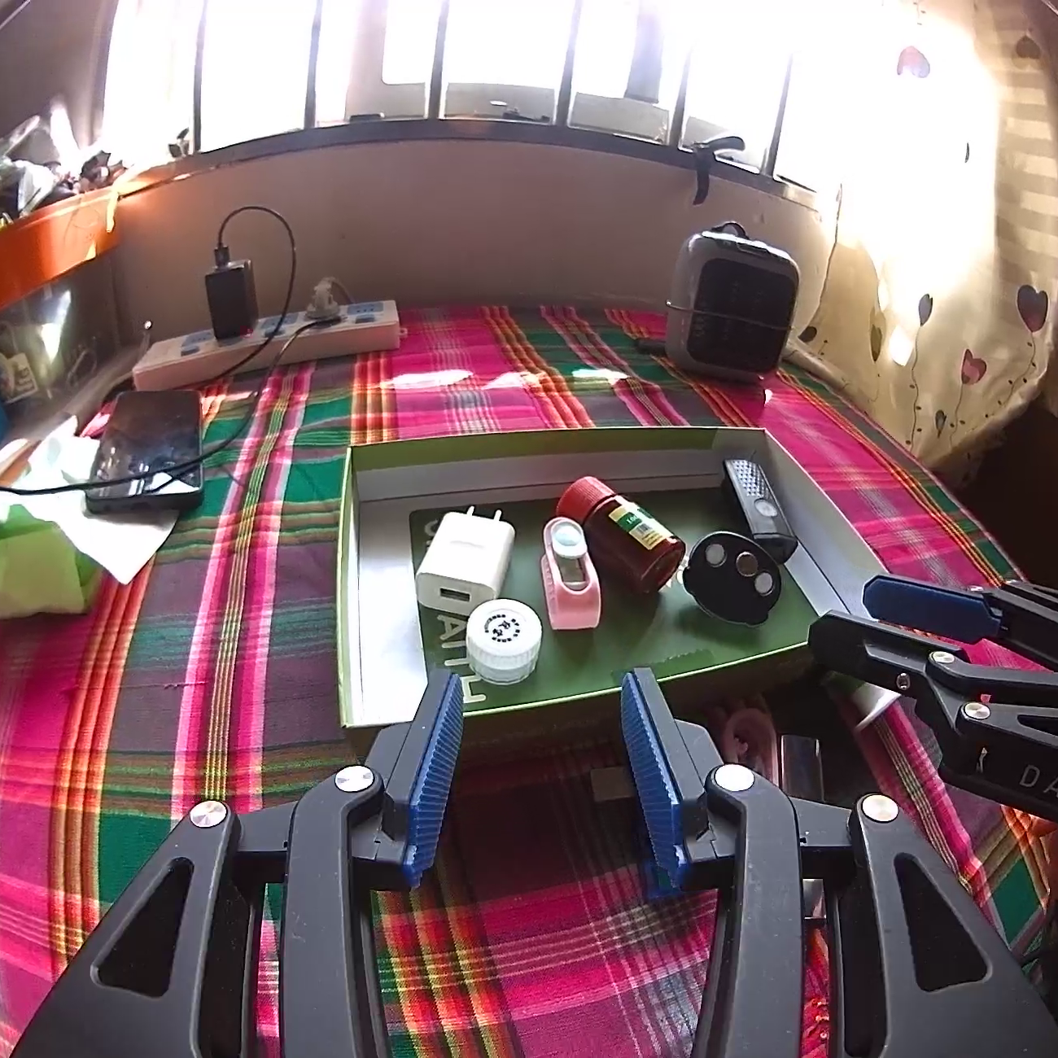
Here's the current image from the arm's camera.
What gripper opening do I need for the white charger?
around 3.3 centimeters
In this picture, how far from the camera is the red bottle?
around 20.5 centimeters
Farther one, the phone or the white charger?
the phone
